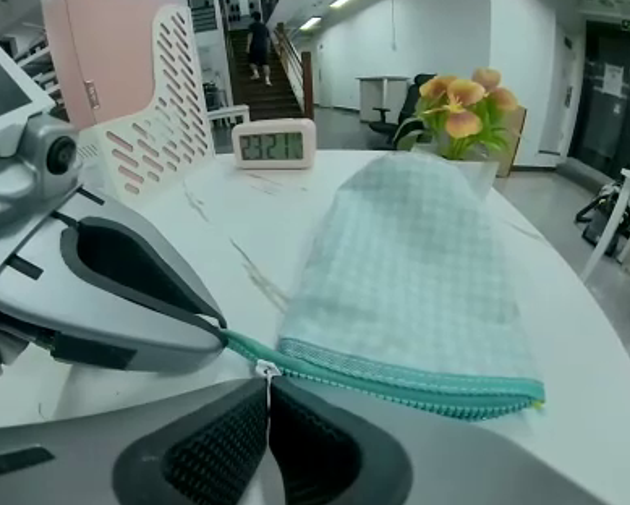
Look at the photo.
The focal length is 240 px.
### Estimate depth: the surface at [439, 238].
roughly 160 millimetres

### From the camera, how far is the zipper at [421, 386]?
roughly 98 millimetres

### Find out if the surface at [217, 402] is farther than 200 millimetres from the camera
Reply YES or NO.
NO

